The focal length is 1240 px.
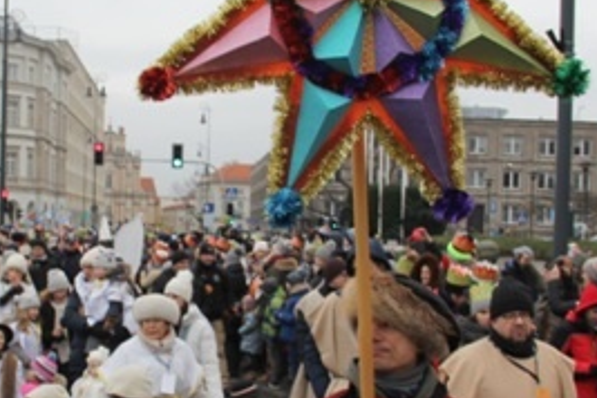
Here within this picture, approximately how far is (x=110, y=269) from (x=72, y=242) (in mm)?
8316

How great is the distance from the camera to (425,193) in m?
3.75

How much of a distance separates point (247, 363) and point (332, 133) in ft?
45.8

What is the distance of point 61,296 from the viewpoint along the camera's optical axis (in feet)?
42.9

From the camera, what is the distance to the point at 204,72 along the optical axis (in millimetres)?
3582

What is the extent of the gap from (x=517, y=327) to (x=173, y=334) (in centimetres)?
262

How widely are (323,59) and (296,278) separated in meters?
11.2

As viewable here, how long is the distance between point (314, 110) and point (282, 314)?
11529 millimetres

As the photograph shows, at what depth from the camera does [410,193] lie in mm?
37749

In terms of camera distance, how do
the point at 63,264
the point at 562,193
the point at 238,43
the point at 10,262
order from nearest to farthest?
the point at 238,43 → the point at 10,262 → the point at 562,193 → the point at 63,264

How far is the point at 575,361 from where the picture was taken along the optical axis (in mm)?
8481

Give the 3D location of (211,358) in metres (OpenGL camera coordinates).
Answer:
(-0.61, -1.13, -8.72)

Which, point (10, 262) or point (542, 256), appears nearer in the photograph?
point (10, 262)

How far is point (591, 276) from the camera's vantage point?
10.0 metres

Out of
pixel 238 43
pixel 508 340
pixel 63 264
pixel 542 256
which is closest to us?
pixel 238 43

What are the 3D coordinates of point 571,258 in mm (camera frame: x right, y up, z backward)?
(3226, -723, -15209)

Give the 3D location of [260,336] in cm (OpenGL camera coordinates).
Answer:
(-50, -182, -1640)

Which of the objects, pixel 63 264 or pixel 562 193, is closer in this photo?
pixel 562 193

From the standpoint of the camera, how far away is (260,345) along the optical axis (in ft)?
54.6

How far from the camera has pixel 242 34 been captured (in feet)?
11.7

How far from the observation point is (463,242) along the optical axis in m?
14.2

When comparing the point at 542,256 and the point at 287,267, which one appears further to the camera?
the point at 542,256

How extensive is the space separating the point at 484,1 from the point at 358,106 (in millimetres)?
502
